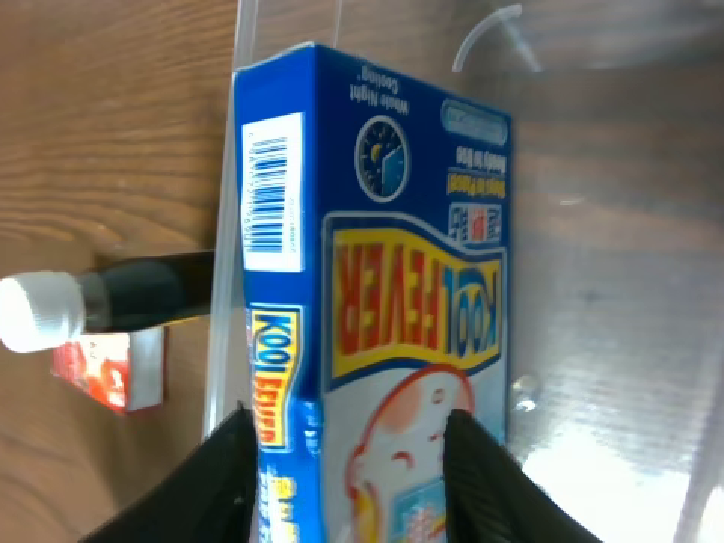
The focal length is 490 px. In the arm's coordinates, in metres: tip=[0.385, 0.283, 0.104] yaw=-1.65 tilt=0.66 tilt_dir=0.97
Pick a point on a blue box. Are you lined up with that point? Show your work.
Blue box: pixel (385, 287)
Where the gripper would land, going straight down: (478, 360)
Gap right in the image ≈ -0.009 m
Gap up in the image ≈ 0.027 m
Image right, in the arm's axes = (cos(yaw), sin(yaw)) = (cos(-1.65), sin(-1.65)) = (-0.079, -0.997)
Image up, in the arm's axes = (-sin(yaw), cos(yaw)) = (0.997, -0.079)
Move = gap right × image right + gap up × image up = -0.009 × (-0.079, -0.997) + 0.027 × (0.997, -0.079) = (0.028, 0.007) m
Target = tip + move = (0.385, 0.283) + (0.028, 0.007) = (0.413, 0.290) m
Length of the move = √(0.028² + 0.007²) = 0.029 m
Lined up (within 0.02 m)? 0.029 ≥ 0.02, so no
